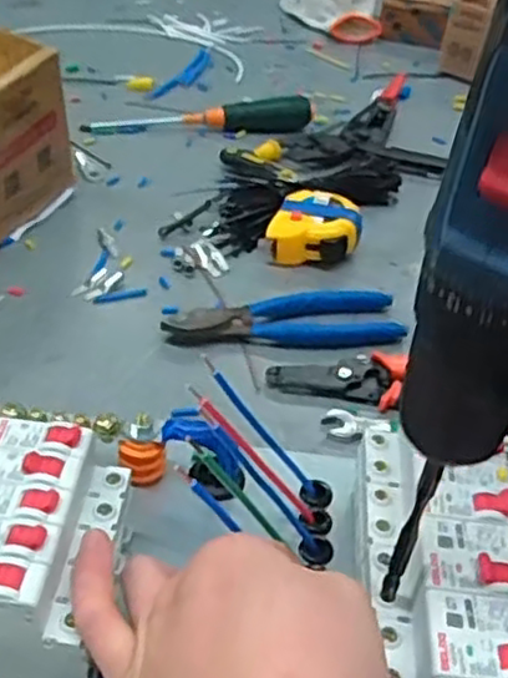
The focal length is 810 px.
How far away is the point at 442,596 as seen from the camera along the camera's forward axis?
30.5 cm

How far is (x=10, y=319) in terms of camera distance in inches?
21.90

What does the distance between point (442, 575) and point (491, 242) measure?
0.161 m

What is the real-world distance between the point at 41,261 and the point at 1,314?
0.238 feet

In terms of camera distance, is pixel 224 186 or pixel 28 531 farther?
pixel 224 186

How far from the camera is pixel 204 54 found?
1011mm

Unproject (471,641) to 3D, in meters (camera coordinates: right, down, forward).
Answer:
(0.079, 0.110, 0.291)

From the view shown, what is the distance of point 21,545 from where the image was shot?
11.92 inches

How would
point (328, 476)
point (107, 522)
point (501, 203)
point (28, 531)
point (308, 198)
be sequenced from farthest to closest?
point (308, 198)
point (328, 476)
point (107, 522)
point (28, 531)
point (501, 203)

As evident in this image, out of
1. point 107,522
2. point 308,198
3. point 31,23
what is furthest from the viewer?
point 31,23

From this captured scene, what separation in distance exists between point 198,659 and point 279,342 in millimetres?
317

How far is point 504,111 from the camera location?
7.38 inches

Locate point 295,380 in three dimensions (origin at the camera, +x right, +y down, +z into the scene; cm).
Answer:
(2.7, 2.7, 52.5)

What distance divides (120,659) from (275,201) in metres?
0.459

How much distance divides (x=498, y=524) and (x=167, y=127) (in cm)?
59.9

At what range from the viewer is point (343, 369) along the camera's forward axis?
20.30 inches

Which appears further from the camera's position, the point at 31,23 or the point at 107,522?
the point at 31,23

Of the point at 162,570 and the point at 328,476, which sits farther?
the point at 328,476

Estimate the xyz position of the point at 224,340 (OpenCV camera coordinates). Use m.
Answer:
(-0.020, 0.001, 0.549)

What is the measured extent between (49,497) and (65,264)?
32.5cm

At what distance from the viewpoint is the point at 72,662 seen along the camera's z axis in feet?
1.008

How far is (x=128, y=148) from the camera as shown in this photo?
0.777 m

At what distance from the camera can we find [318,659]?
23.9 centimetres
